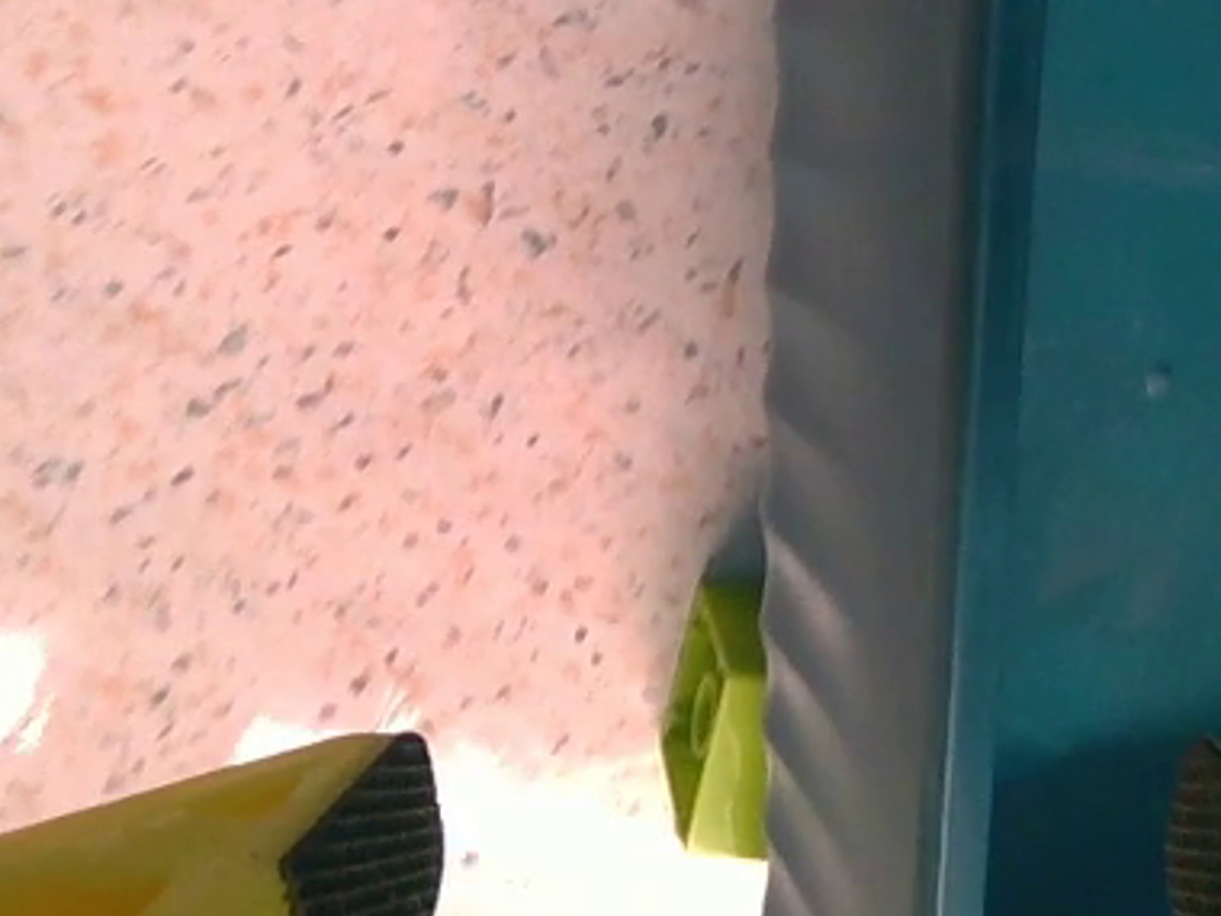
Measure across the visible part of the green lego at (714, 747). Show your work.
Real size ≈ 4.3 cm
Edges: (714, 580), (714, 856)
Size in the image = 856 - 580 = 276 px
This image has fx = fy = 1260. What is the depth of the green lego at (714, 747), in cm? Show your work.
Distance from the camera = focal length × real size / size in the image = 1260 × 4.3 / 276 = 19.6 cm
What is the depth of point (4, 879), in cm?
6.8
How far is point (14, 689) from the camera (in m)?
0.192
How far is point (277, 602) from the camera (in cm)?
19.7
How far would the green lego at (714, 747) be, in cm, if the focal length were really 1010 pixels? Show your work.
Distance from the camera = focal length × real size / size in the image = 1010 × 4.3 / 276 = 15.7 cm
